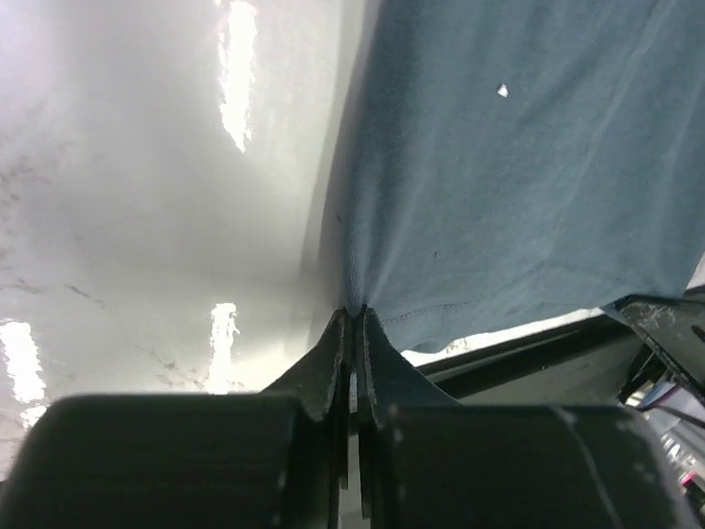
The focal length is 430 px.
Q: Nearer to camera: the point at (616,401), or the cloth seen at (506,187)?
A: the cloth seen at (506,187)
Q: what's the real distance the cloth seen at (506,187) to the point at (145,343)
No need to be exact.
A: 13 cm
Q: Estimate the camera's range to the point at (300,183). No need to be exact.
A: 12 cm
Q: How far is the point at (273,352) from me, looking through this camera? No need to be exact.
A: 15 cm
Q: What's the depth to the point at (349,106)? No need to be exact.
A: 11 cm
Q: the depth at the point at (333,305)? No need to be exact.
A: 15 cm
